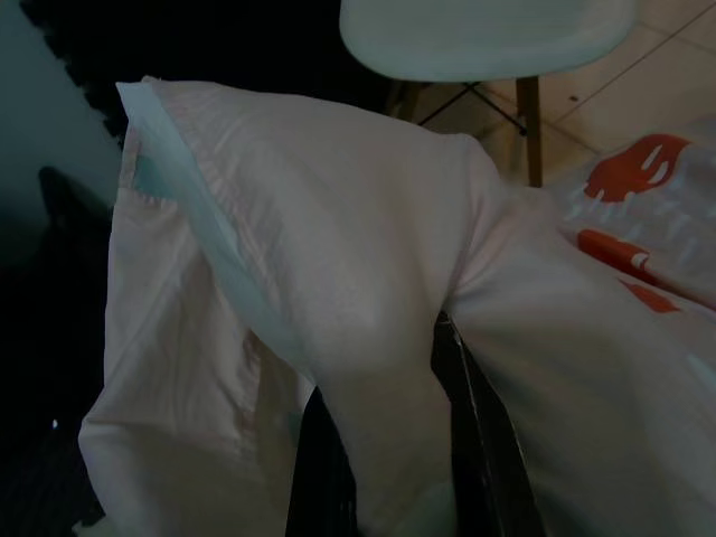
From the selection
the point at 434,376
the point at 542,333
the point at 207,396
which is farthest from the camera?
the point at 207,396

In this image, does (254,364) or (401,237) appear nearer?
(401,237)

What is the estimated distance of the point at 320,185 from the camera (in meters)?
0.083

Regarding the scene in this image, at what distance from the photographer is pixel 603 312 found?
9.6 centimetres

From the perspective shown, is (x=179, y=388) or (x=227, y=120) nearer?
(x=227, y=120)

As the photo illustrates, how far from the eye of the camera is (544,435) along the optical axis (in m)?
0.087

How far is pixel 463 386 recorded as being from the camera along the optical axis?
0.227 feet

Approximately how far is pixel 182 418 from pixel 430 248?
3.77 inches

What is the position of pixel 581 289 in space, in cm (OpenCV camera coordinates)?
(4.8, 0.4, 9.9)

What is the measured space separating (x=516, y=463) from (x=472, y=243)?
0.055 metres

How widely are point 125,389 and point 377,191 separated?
0.338 ft

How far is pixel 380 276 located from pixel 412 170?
0.151 ft

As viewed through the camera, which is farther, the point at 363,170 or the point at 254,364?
the point at 254,364

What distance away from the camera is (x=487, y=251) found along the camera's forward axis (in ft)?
0.360

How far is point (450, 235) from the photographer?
9.9cm

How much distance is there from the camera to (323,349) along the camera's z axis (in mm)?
65

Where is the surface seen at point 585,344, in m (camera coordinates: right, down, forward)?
(0.046, 0.015, 0.094)

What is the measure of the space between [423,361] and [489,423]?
1.3 centimetres

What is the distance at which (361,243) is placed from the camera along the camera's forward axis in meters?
0.072

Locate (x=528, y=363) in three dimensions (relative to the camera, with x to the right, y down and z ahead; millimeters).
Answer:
(35, 19, 95)

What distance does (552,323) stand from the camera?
0.097 meters

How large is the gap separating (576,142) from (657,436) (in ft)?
3.472

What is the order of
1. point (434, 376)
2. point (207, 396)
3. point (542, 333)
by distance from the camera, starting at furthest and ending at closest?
point (207, 396) → point (542, 333) → point (434, 376)
